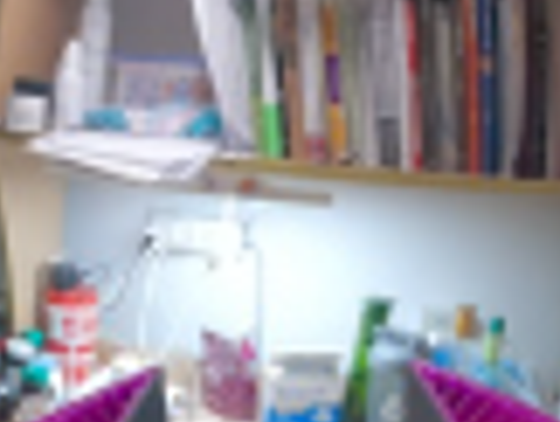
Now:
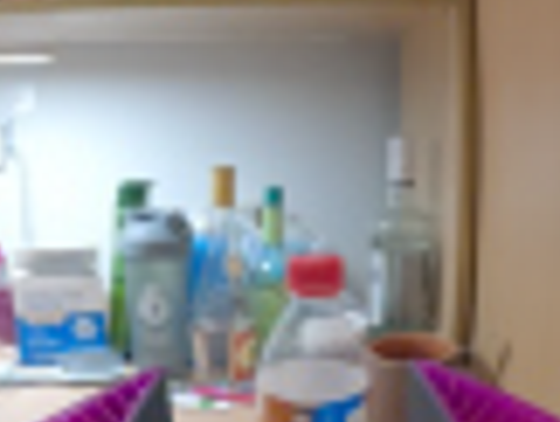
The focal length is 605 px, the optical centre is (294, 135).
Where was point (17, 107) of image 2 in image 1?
[259, 207]
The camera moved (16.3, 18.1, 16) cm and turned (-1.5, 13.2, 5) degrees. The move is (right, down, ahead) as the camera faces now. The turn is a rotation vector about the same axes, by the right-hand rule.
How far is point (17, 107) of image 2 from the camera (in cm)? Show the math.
Same point in image 1: (259, 207)
Lens distortion: too large to triangulate
Depth by eye ≈ 99.5 cm
